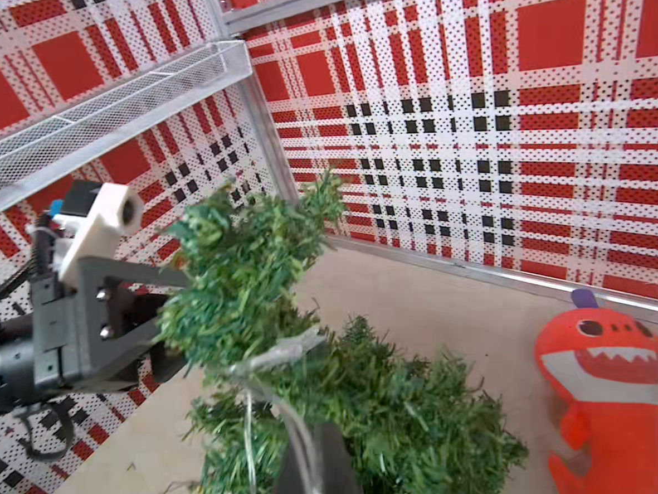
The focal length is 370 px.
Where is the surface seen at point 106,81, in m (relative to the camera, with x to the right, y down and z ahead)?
(-0.353, -0.245, 0.572)

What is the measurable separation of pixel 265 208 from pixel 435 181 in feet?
1.91

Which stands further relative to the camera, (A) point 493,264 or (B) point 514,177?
(A) point 493,264

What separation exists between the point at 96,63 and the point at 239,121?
279mm

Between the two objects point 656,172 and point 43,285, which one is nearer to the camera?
point 43,285

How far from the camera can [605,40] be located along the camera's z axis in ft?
1.40

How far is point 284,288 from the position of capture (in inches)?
5.31

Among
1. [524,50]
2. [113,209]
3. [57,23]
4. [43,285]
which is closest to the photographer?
[43,285]

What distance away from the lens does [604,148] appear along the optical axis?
496mm

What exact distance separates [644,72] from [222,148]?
65.2cm

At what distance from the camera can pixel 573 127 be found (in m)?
0.50

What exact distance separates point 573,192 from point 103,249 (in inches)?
23.31

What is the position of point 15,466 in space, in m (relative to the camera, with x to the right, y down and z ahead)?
(-0.484, 0.315, 0.554)

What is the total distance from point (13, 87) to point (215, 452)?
0.58 metres

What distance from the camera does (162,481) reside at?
0.52 meters

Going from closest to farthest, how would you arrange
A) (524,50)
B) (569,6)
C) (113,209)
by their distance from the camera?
(113,209)
(569,6)
(524,50)

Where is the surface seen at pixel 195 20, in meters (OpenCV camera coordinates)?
(-0.244, -0.386, 0.667)

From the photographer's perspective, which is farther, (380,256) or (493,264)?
(380,256)

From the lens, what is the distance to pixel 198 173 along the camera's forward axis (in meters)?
0.72

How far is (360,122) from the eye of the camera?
68.3 centimetres

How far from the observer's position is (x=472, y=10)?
478 mm

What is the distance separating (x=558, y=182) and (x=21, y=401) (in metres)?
0.64

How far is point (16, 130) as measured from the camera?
1.622ft
